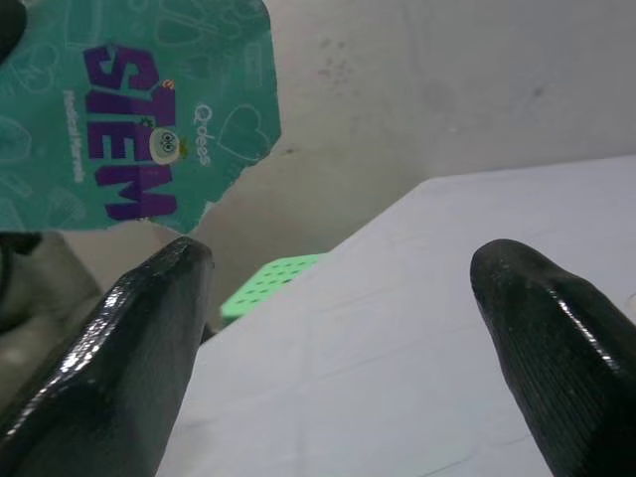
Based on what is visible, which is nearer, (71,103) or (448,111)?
(71,103)

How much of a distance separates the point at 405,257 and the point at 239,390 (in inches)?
9.87

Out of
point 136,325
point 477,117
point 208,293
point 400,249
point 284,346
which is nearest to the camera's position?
point 136,325

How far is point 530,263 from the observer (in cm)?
8.3

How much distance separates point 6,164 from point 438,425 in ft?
0.82

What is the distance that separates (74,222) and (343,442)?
0.21 meters

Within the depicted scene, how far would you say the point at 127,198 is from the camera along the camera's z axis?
0.395 ft

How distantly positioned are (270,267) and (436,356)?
2.334 feet

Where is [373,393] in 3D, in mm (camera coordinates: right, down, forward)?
(39, 116, 289)

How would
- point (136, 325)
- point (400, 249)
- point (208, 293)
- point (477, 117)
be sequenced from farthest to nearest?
point (477, 117) → point (400, 249) → point (208, 293) → point (136, 325)

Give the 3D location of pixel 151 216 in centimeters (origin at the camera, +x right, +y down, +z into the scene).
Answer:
(-5.2, -0.5, 12.3)

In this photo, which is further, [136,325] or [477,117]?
[477,117]

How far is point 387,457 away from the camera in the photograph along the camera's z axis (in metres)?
0.24

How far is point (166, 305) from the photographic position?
0.07m

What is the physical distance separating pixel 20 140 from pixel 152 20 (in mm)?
50

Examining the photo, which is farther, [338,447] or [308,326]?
[308,326]

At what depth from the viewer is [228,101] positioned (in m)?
0.12

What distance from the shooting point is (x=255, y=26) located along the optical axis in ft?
0.39

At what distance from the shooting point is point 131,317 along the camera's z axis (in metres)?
0.07

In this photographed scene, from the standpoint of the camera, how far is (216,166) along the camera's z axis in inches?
4.94

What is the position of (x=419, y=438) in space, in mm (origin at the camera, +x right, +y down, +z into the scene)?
(61, 125, 242)

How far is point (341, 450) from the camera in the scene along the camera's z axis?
250 mm

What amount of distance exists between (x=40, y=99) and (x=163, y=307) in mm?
81
